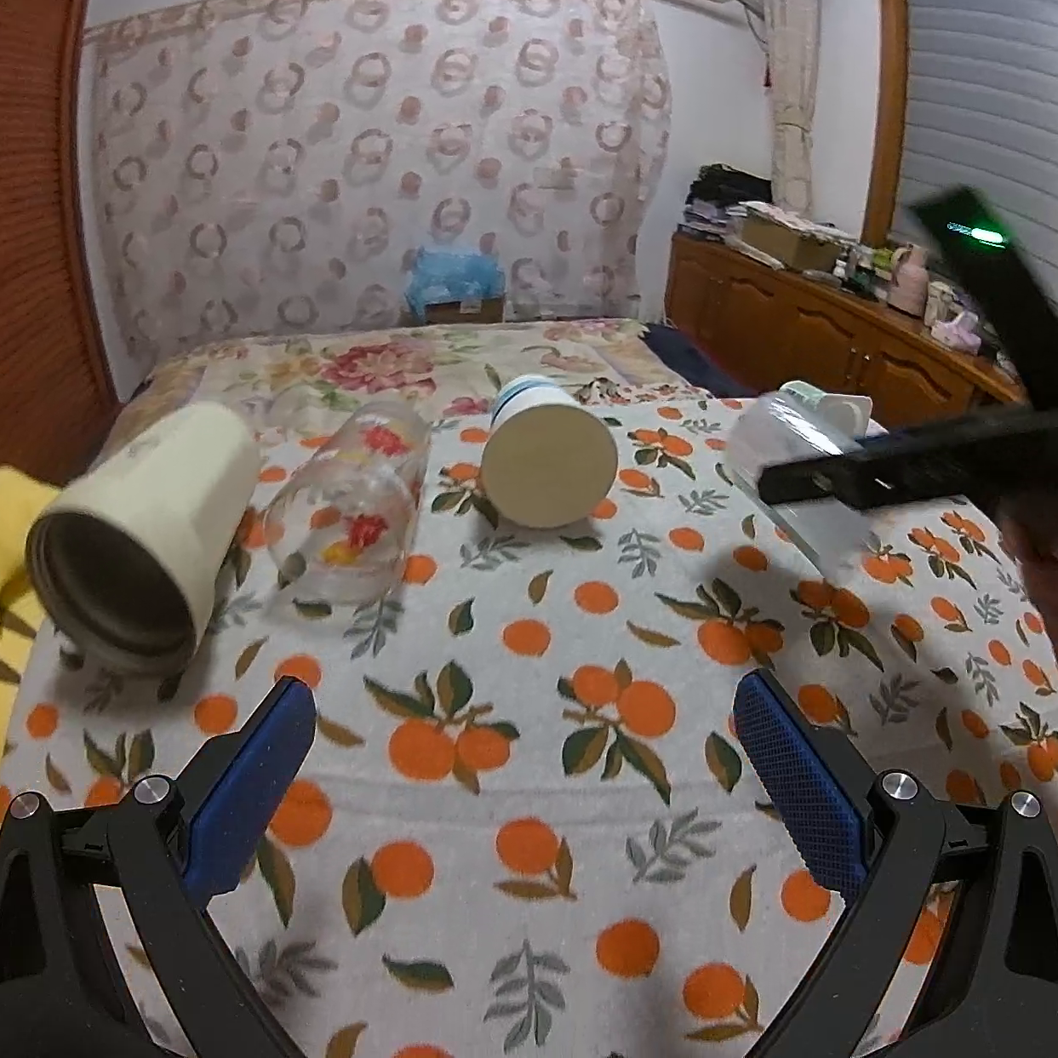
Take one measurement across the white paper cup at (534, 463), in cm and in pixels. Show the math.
True span ≈ 6.9 cm
Edge pixels: (498, 509), (582, 406)
Apparent span = √((582 - 498)² + (509 - 406)²) = 133 px
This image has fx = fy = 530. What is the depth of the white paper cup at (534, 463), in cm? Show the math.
Depth = focal length × true span / apparent span = 530 × 6.9 / 133 = 27.5 cm
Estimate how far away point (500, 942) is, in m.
0.126
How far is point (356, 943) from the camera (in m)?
0.120
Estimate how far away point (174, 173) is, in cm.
127.6
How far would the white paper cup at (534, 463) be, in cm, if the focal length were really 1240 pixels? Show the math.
Depth = focal length × true span / apparent span = 1240 × 6.9 / 133 = 64.3 cm
